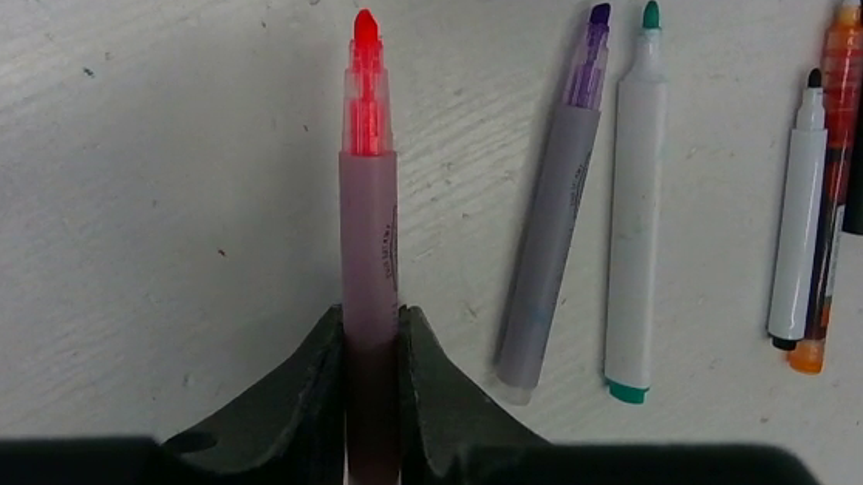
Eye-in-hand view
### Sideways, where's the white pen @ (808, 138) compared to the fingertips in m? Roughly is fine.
Right: 0.12 metres.

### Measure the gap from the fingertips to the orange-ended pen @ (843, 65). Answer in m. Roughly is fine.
0.15 metres.

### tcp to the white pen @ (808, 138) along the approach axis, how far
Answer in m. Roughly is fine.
0.05 metres.

